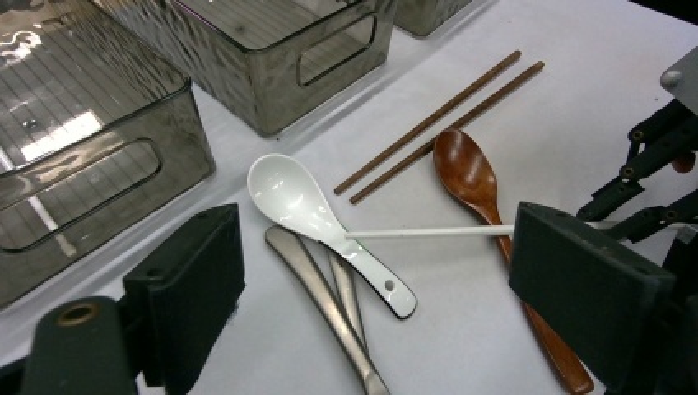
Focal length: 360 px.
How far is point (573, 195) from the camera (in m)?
0.268
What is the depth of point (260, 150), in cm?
26.9
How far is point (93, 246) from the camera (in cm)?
21.0
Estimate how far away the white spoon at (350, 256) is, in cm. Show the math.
True size ≈ 13.5 cm
Edges: (255, 162), (409, 315)
Size in the image = sqrt((409 - 255)^2 + (315 - 162)^2) = 217 px
Depth = focal length * true size / size in the image = 360 * 13.5 / 217 = 22.4 cm
